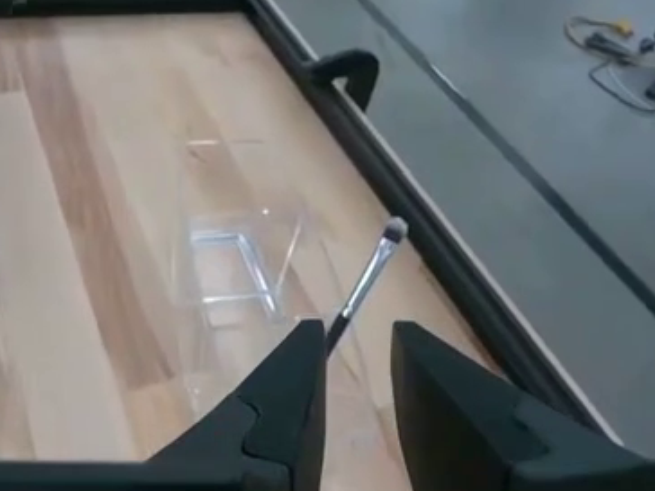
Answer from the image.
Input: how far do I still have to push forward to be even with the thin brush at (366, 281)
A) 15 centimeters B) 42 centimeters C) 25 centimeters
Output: A
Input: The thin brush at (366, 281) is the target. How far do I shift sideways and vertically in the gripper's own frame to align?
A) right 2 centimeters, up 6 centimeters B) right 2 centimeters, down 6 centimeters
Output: B
